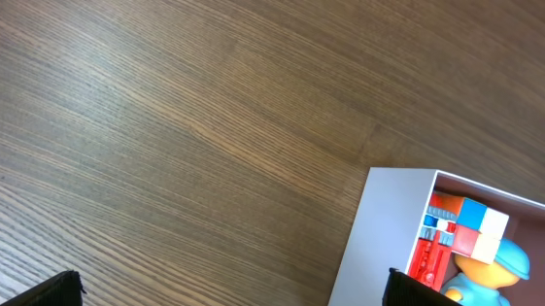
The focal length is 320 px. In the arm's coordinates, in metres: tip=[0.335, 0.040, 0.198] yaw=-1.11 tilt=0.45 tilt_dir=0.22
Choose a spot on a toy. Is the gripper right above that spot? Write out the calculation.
Toy: at (470, 288)
Going straight down, the gripper lands at: (207, 206)
Offset right in the image ≈ 0.261 m
Offset up in the image ≈ -0.080 m
Image right, in the arm's axes = (cos(yaw), sin(yaw)) = (cos(-1.11), sin(-1.11)) = (0.445, -0.896)
Image up, in the arm's axes = (-sin(yaw), cos(yaw)) = (0.896, 0.445)
Move = offset right · image right + offset up · image up = 0.261 · (0.445, -0.896) + (-0.080) · (0.896, 0.445) = (0.044, -0.269) m
Target = tip + move = (0.335, 0.040) + (0.044, -0.269) = (0.379, -0.229) m
Length of the move = √(0.044² + (-0.269)²) = 0.273 m
Lined up (within 0.02 m)? 0.273 ≥ 0.02, so no
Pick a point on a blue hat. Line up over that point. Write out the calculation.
Blue hat: at (511, 256)
Going straight down, the gripper lands at: (207, 206)
Offset right in the image ≈ 0.285 m
Offset up in the image ≈ -0.045 m
Image right, in the arm's axes = (cos(yaw), sin(yaw)) = (cos(-1.11), sin(-1.11)) = (0.445, -0.896)
Image up, in the arm's axes = (-sin(yaw), cos(yaw)) = (0.896, 0.445)
Move = offset right · image right + offset up · image up = 0.285 · (0.445, -0.896) + (-0.045) · (0.896, 0.445) = (0.087, -0.275) m
Target = tip + move = (0.335, 0.040) + (0.087, -0.275) = (0.422, -0.235) m
Length of the move = √(0.087² + (-0.275)²) = 0.288 m
Lined up before the move (within 0.02 m)? 0.288 ≥ 0.02, so no
